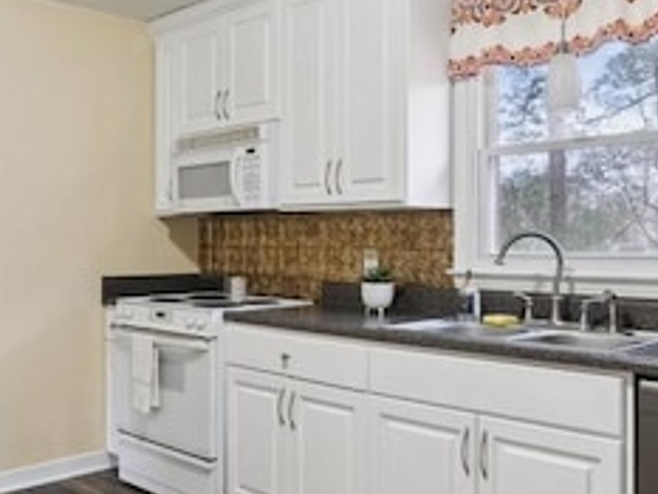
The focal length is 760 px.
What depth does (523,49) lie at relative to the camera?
2.84 m

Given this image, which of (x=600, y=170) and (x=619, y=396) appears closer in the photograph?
(x=619, y=396)

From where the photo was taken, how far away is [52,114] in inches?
140

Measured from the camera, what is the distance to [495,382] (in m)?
2.26

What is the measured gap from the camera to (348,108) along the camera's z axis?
9.98 ft

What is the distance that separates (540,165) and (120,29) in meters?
2.24

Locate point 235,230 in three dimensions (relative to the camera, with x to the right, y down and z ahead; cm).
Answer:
(-53, -10, 413)

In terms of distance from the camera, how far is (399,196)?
9.61 ft

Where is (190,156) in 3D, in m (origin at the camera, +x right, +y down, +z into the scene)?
(-0.71, -0.46, 3.75)

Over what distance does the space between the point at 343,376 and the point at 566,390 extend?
0.81 meters

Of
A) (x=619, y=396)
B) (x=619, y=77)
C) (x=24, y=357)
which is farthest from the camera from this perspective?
(x=24, y=357)

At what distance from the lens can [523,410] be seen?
2199mm

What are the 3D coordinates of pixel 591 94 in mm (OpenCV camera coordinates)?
(922, -549, 2798)

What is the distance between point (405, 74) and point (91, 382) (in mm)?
2160

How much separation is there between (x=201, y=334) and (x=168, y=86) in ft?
4.73

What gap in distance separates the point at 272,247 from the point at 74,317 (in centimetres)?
105

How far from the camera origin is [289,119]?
10.7 ft

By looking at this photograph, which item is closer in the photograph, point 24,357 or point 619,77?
point 619,77

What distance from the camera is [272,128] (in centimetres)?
333

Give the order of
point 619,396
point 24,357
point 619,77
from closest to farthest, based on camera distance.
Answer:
1. point 619,396
2. point 619,77
3. point 24,357

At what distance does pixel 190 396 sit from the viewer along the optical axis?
321 cm

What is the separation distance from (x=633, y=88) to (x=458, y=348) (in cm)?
114
